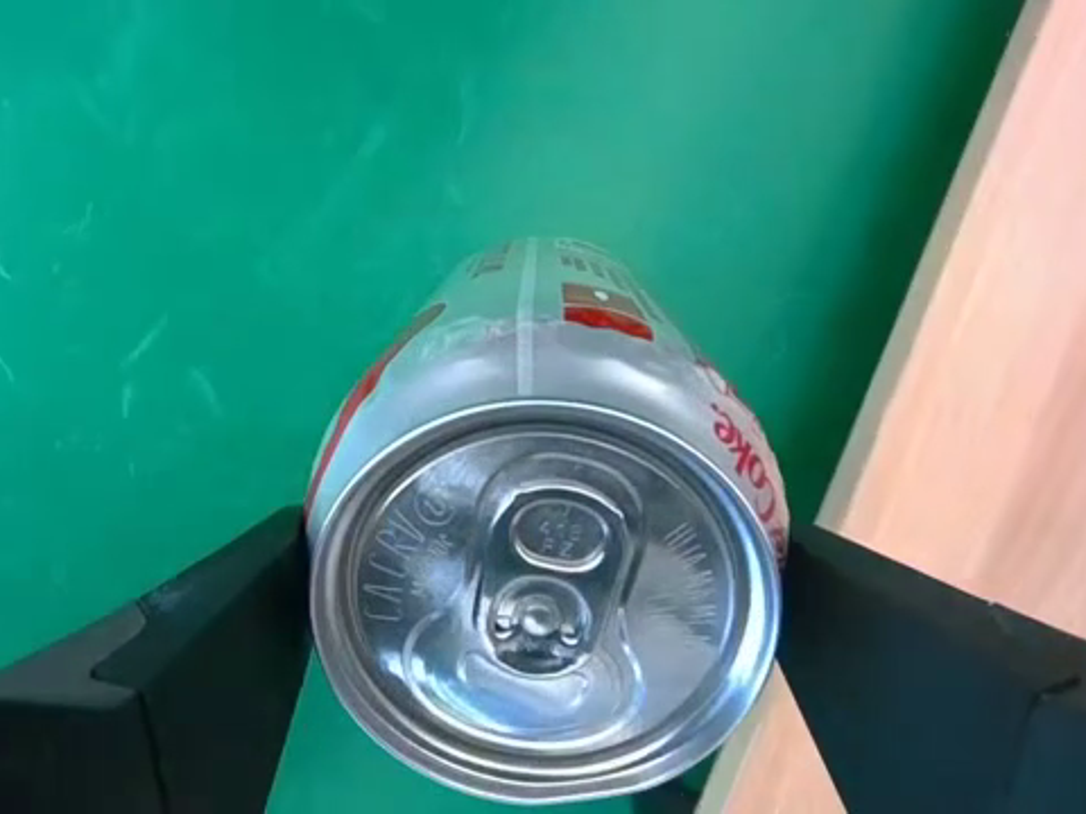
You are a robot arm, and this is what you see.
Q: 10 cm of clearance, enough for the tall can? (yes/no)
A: Yes.
